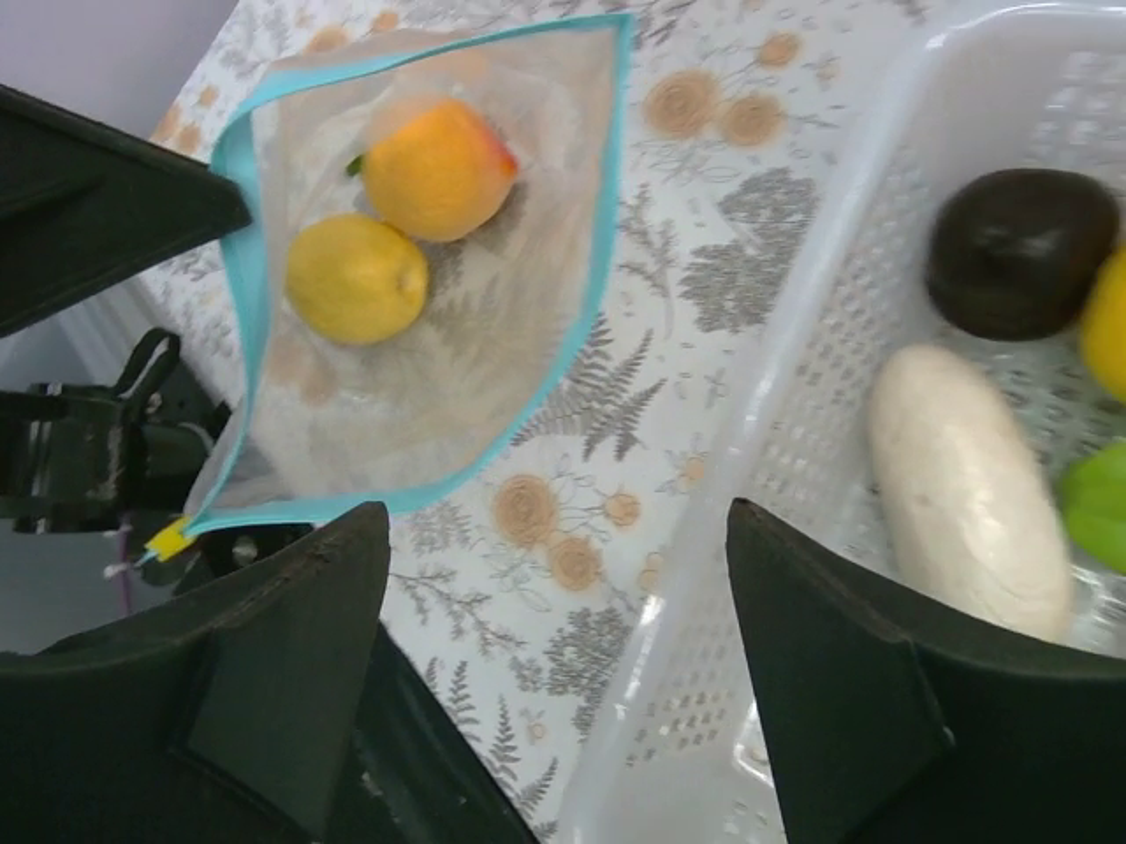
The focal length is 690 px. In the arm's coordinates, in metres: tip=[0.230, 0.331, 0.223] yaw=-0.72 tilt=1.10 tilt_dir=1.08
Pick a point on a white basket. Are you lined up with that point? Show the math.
White basket: pixel (1014, 87)
Spot straight below the gripper: (680, 531)
Error right in the image ~ 0.117 m
Error up in the image ~ 0.148 m
Image right, in the arm's axes = (cos(yaw), sin(yaw)) = (cos(-0.72), sin(-0.72)) = (0.752, -0.659)
Image up, in the arm's axes = (-sin(yaw), cos(yaw)) = (0.659, 0.752)
Move = error right * image right + error up * image up = 0.117 * (0.752, -0.659) + 0.148 * (0.659, 0.752) = (0.186, 0.034) m
New position = tip + move = (0.230, 0.331) + (0.186, 0.034) = (0.416, 0.365) m
Length of the move = sqrt(0.186**2 + 0.034**2) = 0.189 m
Lined up (within 0.02 m)? 0.189 >= 0.02, so no
